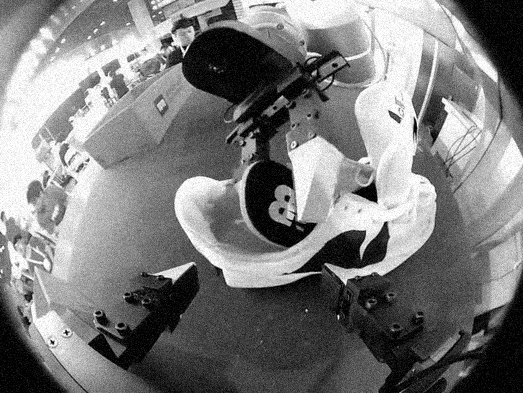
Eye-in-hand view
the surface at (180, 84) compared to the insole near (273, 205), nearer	The insole near (273, 205).
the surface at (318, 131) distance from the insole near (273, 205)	2.1 inches.
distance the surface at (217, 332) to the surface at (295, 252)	6.0 inches.
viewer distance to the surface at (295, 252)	4.2 inches.
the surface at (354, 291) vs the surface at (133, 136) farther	The surface at (133, 136).
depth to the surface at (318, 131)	3.3 inches.
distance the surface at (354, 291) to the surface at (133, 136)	19.8 inches.
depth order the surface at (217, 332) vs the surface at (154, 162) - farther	The surface at (154, 162).
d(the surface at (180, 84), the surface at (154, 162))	13.2 inches.
